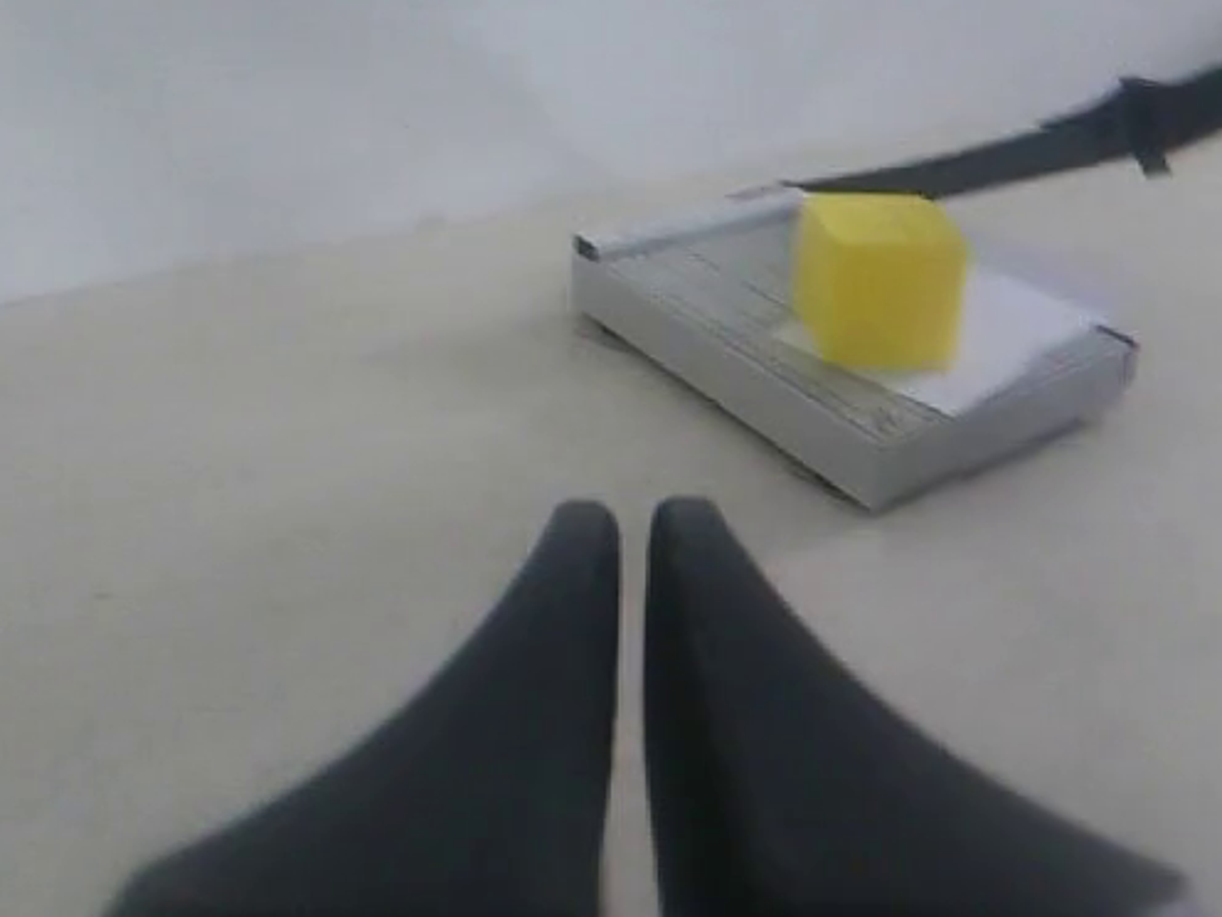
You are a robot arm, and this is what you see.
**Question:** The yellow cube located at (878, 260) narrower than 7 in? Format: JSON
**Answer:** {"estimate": true}

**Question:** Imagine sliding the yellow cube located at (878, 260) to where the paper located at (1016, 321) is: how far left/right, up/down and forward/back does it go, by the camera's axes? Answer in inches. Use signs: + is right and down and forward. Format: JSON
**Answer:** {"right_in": 3.3, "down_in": 1.1, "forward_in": 3.0}

